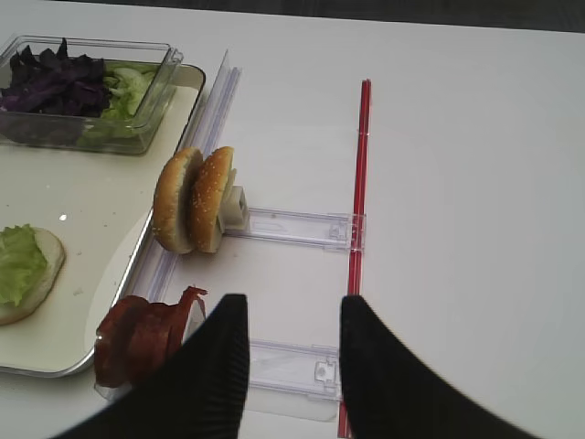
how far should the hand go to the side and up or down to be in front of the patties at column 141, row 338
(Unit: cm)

10.0 cm to the left, 11.5 cm down.

